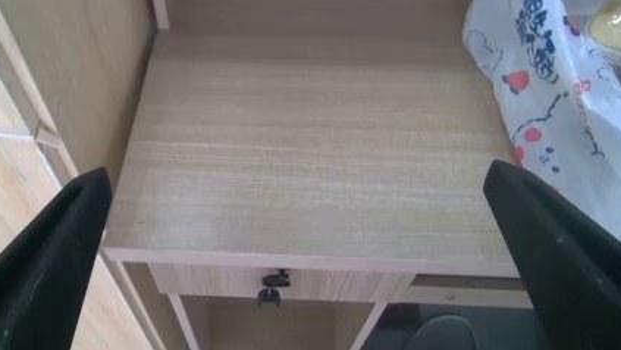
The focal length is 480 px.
(1) What's the camera's distance to the bag at column 605, row 149?
[1] 43.2 cm
[2] 61.1 cm
[3] 30.5 cm
Solution: [1]
(2) How far apart are the spot at pixel column 491, row 244 and the bag at column 605, row 149 in real space, point to point?
[1] 11.9 cm
[2] 5.9 cm
Solution: [1]
(3) Which is farther from the spot the photo was taken from, the spot at pixel column 122, row 193 or the spot at pixel column 479, row 40?
[1] the spot at pixel column 122, row 193
[2] the spot at pixel column 479, row 40
Solution: [2]
(4) How much distance separates the camera from the spot at pixel column 467, row 293?
[1] 55.2 cm
[2] 32.2 cm
Solution: [1]
(5) Find the depth of the spot at pixel column 215, row 78.
[1] 56.4 cm
[2] 25.9 cm
Solution: [1]
